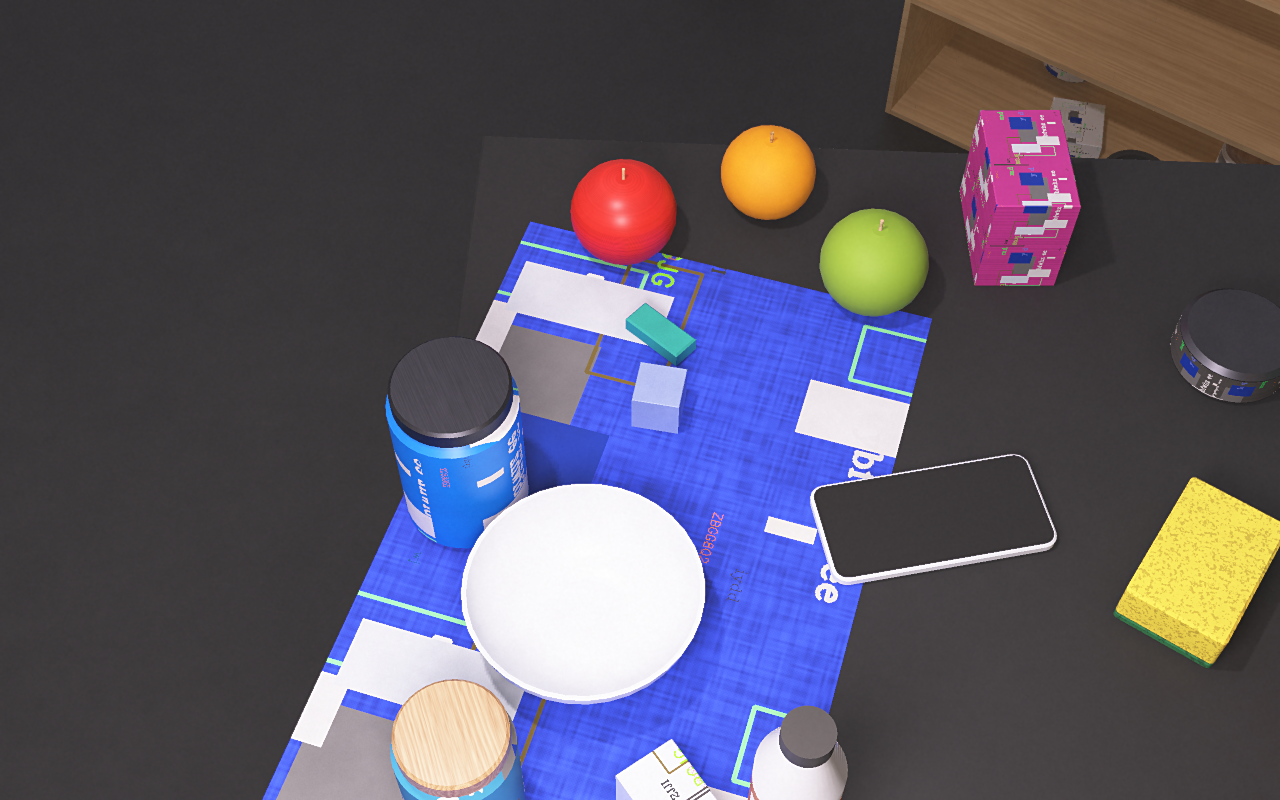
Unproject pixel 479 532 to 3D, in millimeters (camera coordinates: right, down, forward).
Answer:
(-108, 89, 1067)

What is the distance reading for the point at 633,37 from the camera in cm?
240.6

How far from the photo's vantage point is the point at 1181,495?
1.072 m

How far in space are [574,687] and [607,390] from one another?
0.790 ft

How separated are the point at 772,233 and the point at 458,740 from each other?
0.523m

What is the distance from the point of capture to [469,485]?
1016mm

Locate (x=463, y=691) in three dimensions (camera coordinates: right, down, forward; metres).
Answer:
(-0.101, 0.167, 0.909)

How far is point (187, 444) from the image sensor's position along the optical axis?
1985mm

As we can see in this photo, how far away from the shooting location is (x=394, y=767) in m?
0.903

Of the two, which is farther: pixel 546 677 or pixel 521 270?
pixel 521 270

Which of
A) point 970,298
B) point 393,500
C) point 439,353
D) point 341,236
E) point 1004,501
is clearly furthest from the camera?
point 341,236

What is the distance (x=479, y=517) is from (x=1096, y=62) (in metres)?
1.338

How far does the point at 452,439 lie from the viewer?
3.204 ft

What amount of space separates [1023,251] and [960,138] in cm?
113.6

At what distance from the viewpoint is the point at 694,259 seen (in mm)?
1235

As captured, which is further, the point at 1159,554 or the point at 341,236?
the point at 341,236

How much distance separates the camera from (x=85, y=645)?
5.997 ft

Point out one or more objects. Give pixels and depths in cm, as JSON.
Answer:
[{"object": "box", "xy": [1018, 197], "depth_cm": 115.0}, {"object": "bowl", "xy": [583, 593], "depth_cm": 106.4}]
